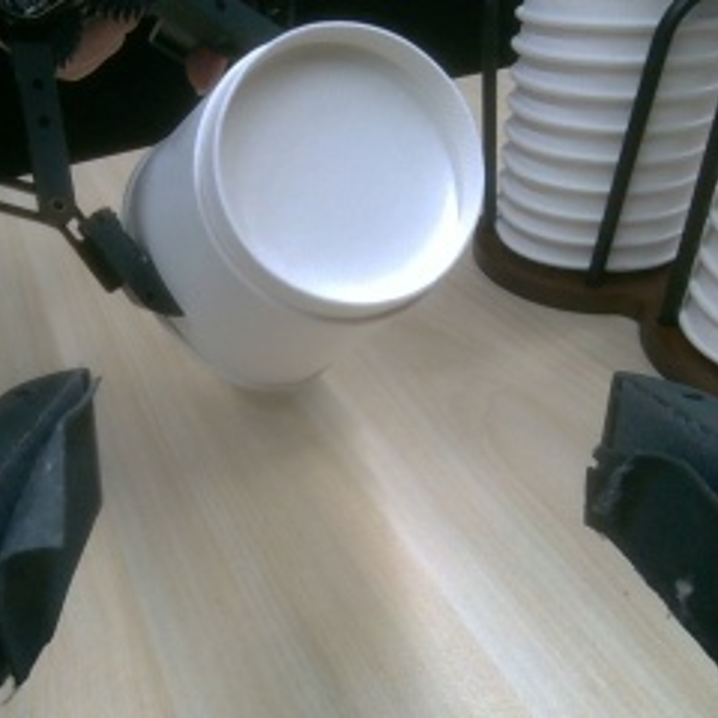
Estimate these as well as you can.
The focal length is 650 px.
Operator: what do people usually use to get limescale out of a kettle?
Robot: vinegar or citric acid
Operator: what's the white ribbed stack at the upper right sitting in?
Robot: a black wire rack
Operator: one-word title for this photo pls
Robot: Gripping
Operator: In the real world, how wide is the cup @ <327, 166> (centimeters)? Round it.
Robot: 6cm
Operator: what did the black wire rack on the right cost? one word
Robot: Unknown
